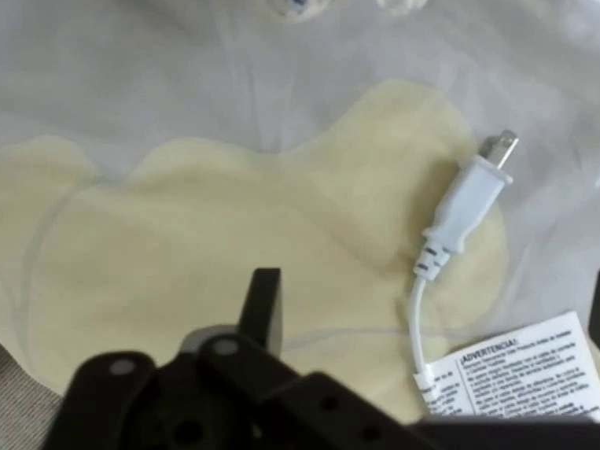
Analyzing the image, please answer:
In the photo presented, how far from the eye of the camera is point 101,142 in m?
0.254

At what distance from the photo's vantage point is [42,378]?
0.267 m

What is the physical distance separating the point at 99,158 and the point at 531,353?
0.659 ft

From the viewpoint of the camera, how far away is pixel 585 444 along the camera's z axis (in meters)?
0.088

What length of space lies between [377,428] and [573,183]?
18.6 centimetres

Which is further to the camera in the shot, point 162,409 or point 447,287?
point 447,287

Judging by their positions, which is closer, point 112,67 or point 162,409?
point 162,409

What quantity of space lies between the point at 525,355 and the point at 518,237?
0.160 ft

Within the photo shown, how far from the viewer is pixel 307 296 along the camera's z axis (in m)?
0.242

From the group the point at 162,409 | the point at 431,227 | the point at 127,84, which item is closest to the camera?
the point at 162,409

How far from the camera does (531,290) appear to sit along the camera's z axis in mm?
235

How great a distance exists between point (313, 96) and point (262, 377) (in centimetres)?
16.3

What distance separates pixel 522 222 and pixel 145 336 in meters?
0.167

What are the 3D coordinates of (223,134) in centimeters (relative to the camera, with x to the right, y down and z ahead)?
(-3.2, -3.9, 24.9)

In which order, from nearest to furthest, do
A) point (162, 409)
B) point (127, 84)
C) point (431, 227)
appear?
point (162, 409)
point (431, 227)
point (127, 84)

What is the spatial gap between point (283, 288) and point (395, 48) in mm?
111

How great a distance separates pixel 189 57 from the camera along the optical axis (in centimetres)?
25.0

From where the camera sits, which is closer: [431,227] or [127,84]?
[431,227]

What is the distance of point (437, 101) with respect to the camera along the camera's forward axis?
0.784ft

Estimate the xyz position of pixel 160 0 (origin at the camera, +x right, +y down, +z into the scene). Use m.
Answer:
(-0.059, -0.096, 0.250)

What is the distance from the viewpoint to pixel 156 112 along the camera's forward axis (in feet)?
0.824

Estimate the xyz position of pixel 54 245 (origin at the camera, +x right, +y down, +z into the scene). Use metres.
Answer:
(-0.107, 0.009, 0.257)

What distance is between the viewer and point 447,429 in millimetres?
93
